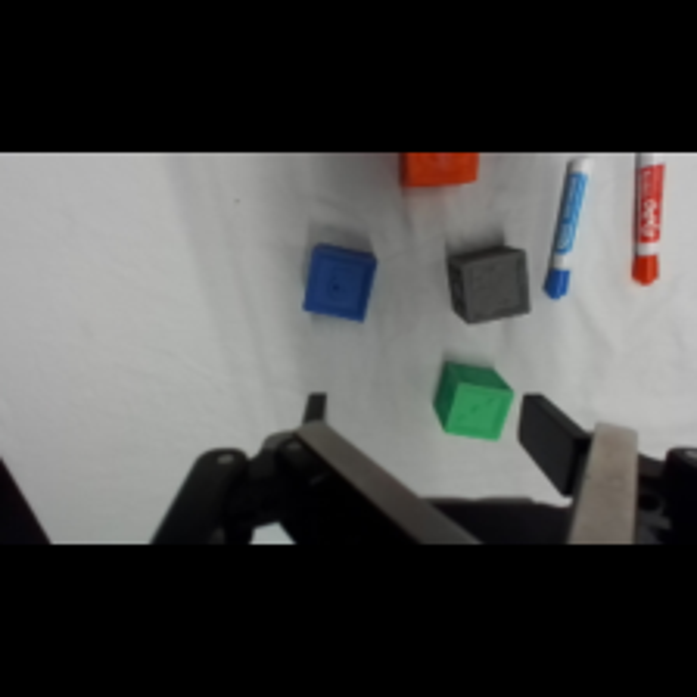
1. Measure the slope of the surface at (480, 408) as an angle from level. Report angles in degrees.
2
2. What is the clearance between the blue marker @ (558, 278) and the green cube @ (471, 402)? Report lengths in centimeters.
9.0
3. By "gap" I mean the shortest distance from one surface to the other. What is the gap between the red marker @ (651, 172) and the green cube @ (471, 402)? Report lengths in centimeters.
15.8
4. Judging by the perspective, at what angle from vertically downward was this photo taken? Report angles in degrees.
18
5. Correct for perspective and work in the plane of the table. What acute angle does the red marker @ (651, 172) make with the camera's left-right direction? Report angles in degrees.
80
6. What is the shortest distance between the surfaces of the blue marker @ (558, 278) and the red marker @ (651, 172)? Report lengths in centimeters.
4.3
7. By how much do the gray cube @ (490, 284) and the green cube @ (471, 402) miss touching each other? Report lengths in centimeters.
5.6
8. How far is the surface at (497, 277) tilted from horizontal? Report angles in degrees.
2
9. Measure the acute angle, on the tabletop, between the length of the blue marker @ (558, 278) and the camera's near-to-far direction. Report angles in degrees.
1
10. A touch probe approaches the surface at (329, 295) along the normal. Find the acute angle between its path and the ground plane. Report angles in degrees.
89
